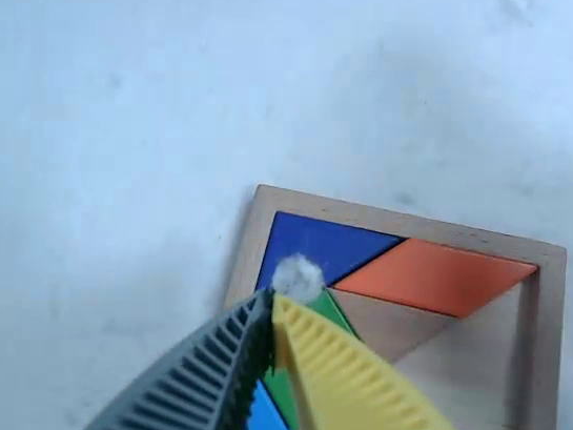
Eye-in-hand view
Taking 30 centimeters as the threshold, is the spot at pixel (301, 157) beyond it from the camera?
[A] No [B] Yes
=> [A] No
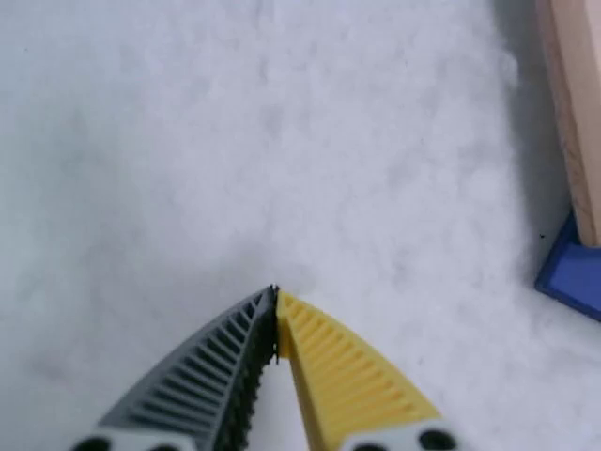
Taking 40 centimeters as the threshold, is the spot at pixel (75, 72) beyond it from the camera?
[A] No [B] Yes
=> [A] No
